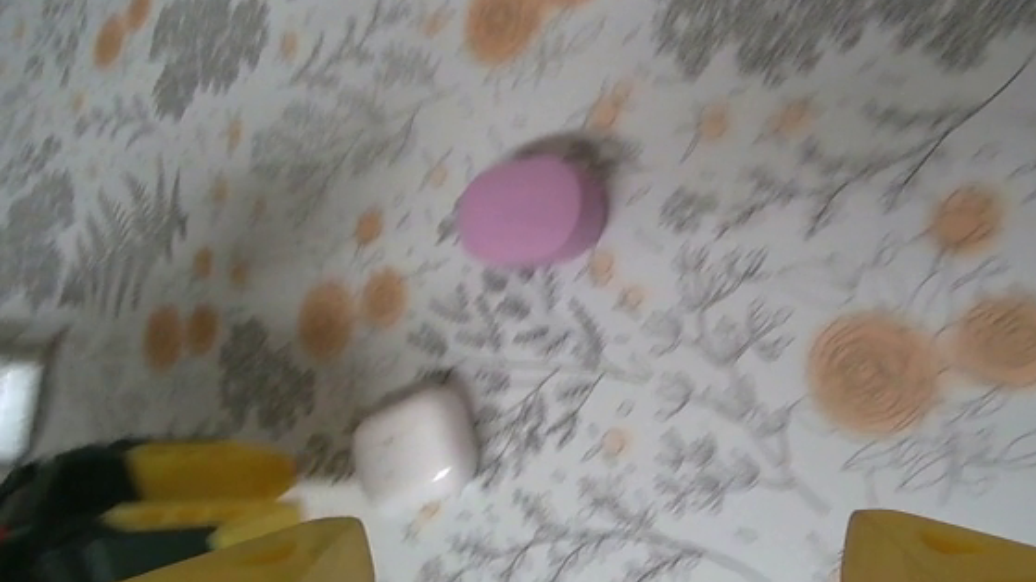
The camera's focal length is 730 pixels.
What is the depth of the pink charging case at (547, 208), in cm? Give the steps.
True size ≈ 6.1 cm
Edge pixels: (457, 221), (606, 200)
Size in pixels = √((606 − 457)² + (221 − 200)²) = 150 px
Distance = focal length × true size ÷ size in pixels = 730 × 6.1 ÷ 150 = 29.7 cm
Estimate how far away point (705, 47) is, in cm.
27.4
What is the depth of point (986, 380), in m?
0.213
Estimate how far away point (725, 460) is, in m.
0.251
